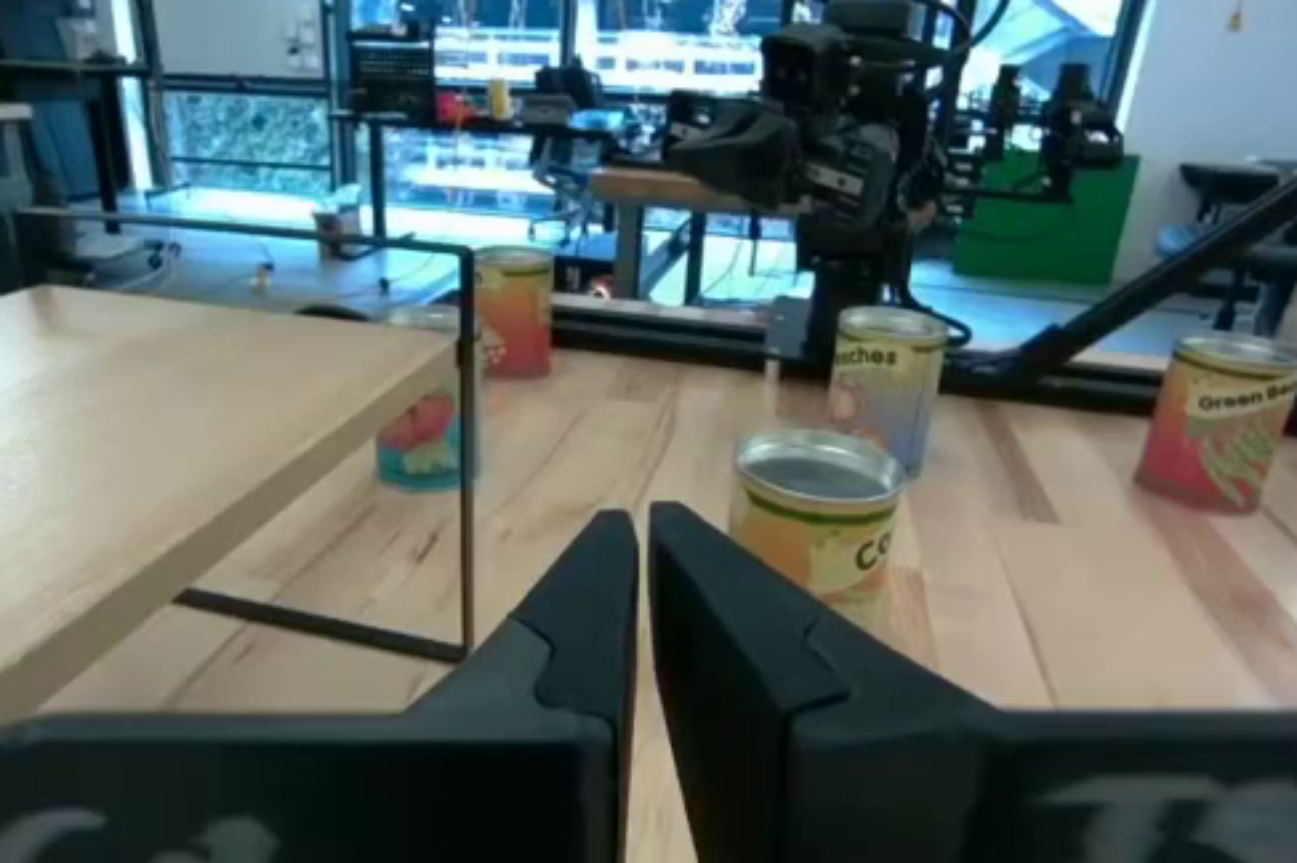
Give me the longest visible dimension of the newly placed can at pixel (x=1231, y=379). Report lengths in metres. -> 0.105 meters
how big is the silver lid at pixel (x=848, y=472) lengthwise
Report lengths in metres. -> 0.067 meters
